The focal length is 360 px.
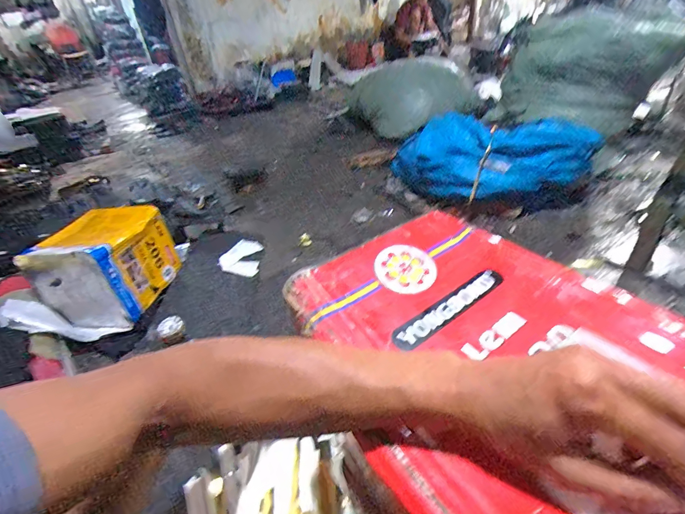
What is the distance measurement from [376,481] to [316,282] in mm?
391

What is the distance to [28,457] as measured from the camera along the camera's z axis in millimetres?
195

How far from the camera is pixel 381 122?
6.595 ft

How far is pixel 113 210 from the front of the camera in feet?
3.38

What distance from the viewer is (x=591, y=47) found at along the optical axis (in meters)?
1.24

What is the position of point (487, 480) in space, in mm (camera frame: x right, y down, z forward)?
(94, 144, 233)

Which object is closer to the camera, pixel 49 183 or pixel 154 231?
pixel 154 231

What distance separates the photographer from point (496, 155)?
1.12 m

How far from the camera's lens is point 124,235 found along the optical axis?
933 millimetres

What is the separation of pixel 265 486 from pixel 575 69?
1.60 metres

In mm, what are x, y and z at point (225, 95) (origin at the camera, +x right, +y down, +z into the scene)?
(-835, -1156, 2573)

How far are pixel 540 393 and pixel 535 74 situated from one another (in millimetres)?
1573

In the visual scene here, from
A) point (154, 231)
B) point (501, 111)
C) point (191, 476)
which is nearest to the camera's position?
point (191, 476)

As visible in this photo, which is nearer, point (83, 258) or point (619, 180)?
point (83, 258)

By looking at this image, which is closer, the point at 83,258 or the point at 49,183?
the point at 83,258

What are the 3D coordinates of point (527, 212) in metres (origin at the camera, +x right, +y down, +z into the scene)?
(0.620, -0.149, 1.205)

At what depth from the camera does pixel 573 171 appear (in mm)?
1121

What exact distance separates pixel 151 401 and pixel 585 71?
161.9 centimetres

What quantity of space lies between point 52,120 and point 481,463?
2.88 metres

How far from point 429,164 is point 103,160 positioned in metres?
1.90

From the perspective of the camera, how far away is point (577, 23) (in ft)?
4.04

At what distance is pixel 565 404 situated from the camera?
0.617ft

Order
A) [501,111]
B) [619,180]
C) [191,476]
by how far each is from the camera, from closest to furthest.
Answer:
[191,476], [619,180], [501,111]
